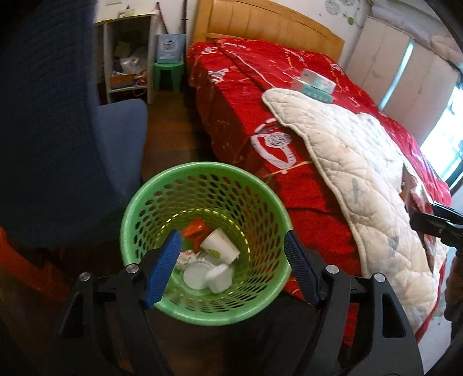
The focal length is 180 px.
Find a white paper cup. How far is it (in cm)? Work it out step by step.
Location: (220, 246)
Opposite edges: (208, 235), (233, 261)
Apparent size = sqrt((233 - 208)^2 + (261 - 235)^2) = 36 px
Actual size: about 8.5 cm
Depth = focal length * actual size / apparent size = 180 * 8.5 / 36 = 42.5 cm
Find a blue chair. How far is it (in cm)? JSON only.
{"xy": [121, 139], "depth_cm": 34.2}
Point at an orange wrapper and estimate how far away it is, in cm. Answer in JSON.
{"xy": [197, 228], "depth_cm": 41.3}
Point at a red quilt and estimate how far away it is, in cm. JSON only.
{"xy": [231, 95], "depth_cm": 57.2}
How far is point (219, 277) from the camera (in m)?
0.362
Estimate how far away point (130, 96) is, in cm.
115.0
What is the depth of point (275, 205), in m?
0.306
